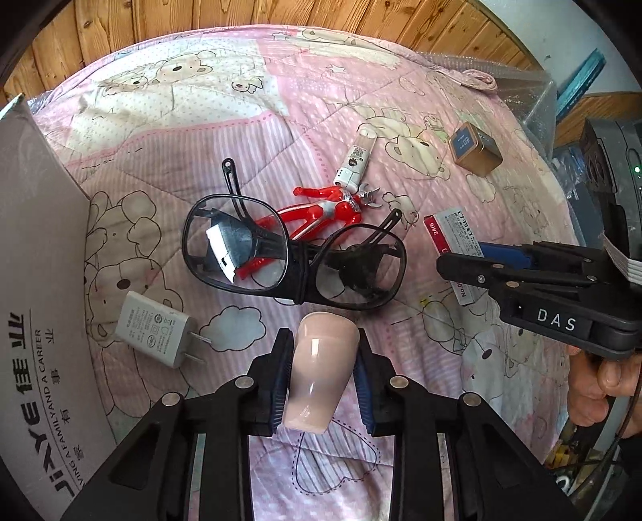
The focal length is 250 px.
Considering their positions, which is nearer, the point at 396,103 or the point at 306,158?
the point at 306,158

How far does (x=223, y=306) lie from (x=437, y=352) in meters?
0.16

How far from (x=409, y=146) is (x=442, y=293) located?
0.521ft

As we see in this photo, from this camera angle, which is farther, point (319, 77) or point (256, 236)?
point (319, 77)

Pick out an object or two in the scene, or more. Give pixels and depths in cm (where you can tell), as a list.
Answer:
- glossy pale-pink ceramic cup (321, 373): 8.5 cm
- pink bear-print quilt (281, 132): 18.5 cm
- grey cardboard box (36, 256)

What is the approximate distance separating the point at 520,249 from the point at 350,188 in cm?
14.0

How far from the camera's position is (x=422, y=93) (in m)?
0.29

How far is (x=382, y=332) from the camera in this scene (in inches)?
6.37

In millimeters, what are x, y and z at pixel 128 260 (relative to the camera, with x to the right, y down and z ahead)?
(-127, -7, 127)

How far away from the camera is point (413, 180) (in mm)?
215

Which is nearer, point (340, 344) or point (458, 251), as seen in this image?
point (340, 344)

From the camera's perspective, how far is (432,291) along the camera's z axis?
0.18 m

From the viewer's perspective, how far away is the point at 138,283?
126 millimetres

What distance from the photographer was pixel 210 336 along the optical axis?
0.13m

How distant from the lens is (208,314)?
0.442 ft

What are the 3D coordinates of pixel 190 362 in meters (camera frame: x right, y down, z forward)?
(-0.077, 0.054, 0.124)

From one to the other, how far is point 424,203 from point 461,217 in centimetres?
5.0

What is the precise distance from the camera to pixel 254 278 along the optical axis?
147 mm
